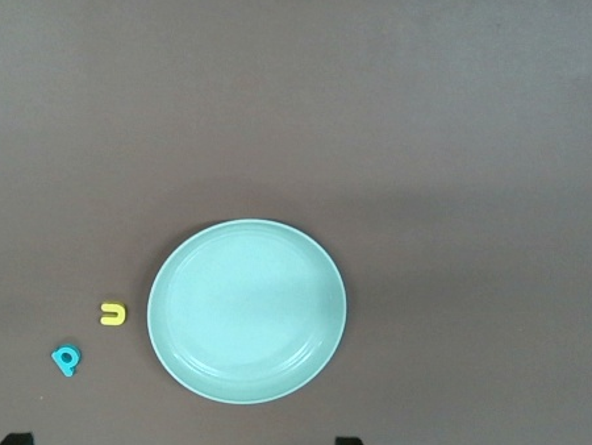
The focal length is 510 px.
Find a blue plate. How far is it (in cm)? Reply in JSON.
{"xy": [247, 299], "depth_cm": 52.3}
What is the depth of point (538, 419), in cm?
58.5
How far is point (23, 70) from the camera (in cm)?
44.9
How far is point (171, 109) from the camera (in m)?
0.467
